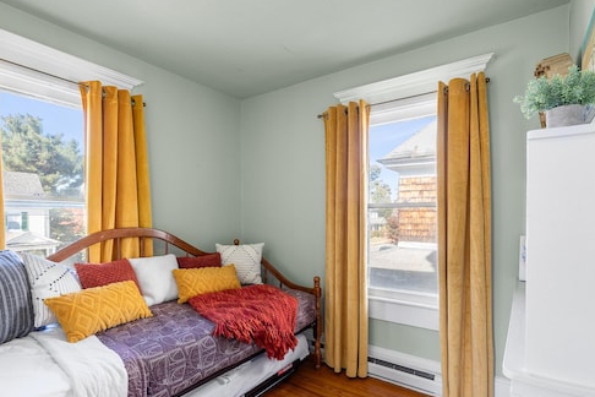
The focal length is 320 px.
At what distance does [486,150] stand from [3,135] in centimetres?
309

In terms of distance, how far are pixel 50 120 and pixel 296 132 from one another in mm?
1885

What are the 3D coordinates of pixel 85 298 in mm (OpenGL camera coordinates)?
(-1187, -568, -1819)

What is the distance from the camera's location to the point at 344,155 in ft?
8.86

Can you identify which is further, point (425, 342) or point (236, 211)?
point (236, 211)

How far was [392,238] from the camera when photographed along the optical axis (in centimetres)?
259

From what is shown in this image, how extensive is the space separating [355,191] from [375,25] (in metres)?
1.18

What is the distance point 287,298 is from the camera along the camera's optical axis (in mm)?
2418

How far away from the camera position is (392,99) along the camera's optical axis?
257cm

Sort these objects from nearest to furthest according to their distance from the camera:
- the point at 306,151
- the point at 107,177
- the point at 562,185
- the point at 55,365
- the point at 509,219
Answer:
the point at 562,185
the point at 55,365
the point at 509,219
the point at 107,177
the point at 306,151

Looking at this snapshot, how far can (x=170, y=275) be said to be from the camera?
249 cm

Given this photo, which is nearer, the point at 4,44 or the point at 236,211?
the point at 4,44

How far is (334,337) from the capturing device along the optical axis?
2628 mm

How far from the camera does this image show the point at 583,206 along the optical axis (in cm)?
78

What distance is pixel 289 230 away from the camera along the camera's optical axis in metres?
3.16

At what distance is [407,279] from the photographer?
2.51 meters

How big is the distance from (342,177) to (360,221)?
1.32 feet

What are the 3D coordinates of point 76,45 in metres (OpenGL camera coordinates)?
(-1.54, 1.06, -2.39)

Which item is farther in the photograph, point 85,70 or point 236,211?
point 236,211

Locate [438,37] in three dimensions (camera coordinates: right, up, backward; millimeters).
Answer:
(1023, 1148, -2314)

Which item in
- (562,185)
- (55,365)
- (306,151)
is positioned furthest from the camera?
(306,151)

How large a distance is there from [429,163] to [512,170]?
56cm

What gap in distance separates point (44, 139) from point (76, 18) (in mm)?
815
